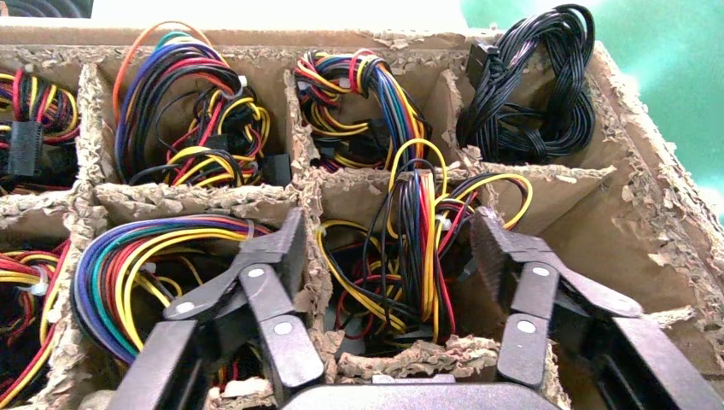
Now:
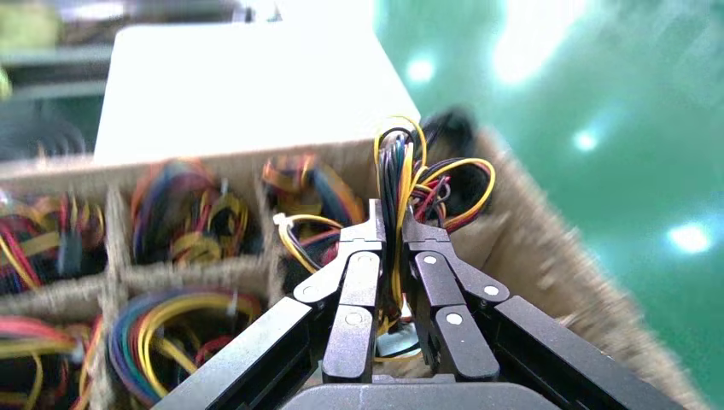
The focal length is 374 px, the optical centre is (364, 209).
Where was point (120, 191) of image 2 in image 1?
[99, 70]
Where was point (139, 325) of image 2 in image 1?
[117, 263]
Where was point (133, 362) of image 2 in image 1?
[107, 311]
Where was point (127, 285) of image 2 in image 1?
[106, 205]
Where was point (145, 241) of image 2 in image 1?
[132, 144]
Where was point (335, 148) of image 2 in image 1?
[398, 43]
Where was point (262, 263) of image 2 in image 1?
[291, 190]
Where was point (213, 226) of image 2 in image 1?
[225, 132]
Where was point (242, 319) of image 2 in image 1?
hidden
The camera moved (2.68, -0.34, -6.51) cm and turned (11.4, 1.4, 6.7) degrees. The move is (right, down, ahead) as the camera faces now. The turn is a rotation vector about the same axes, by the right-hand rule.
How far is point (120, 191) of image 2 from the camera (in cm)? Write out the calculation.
Same point in image 1: (99, 70)
Lens distortion: small
Corrected for the turn = (99, 70) rotated by (-11.4, -1.4, -6.7) degrees = (87, 179)
Shift in x = 87 − 120 = -33 px
Pixels from centre = 87 − 364 = -277 px
Depth = (focal length × move right − pixels from centre × move ahead) / shift = (374 × 2.68 − (-277) × (-6.51)) / (-33) = (1002.32 − 1803.27) / (-33) = -800.95 / (-33) = 24.3 cm
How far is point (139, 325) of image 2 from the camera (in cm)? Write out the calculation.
Same point in image 1: (117, 263)
Lens distortion: small
Corrected for the turn = (117, 263) rotated by (-11.4, -1.4, -6.7) degrees = (102, 376)
Shift in y = 376 − 325 = 51 px
Pixels from centre = 376 − 209 = 167 px
Depth = (focal length × move down − pixels from centre × move ahead) / shift = (374 × (-0.34) − 167 × (-6.51)) / 51 = (-127.16 − (-1087.17)) / 51 = 960.01 / 51 = 18.8 cm
